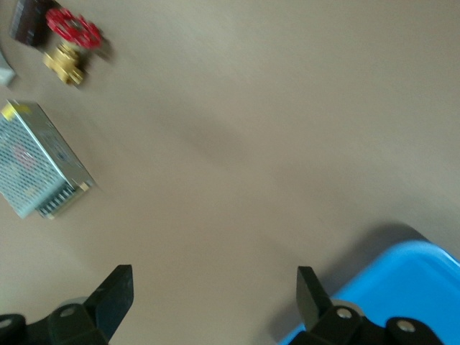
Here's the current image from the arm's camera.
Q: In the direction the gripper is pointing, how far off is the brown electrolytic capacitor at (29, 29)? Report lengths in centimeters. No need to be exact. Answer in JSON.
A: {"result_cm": 18}
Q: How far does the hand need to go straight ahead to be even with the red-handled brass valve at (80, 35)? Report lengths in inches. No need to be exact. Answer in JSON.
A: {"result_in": 6}
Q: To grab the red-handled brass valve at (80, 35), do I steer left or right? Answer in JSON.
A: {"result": "left"}
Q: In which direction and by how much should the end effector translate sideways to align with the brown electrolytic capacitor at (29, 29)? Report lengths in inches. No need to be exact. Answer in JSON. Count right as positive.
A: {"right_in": -9}
